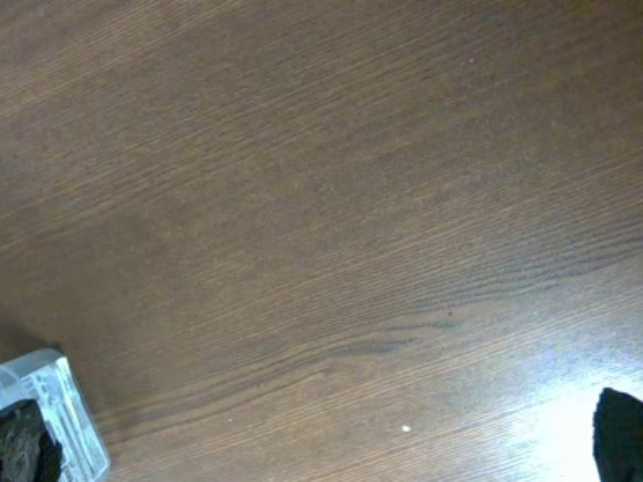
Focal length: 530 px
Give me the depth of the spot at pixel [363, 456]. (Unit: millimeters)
Approximately 397 millimeters.
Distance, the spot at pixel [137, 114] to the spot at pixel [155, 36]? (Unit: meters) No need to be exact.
Around 0.06 meters, point to point.
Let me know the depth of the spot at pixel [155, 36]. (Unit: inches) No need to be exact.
Looks like 15 inches.
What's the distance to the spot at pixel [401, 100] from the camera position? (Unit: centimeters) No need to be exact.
Close to 38 centimeters.
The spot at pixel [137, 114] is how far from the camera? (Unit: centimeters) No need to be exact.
The spot at pixel [137, 114] sits about 39 centimeters away.
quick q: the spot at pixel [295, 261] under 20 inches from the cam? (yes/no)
Yes.
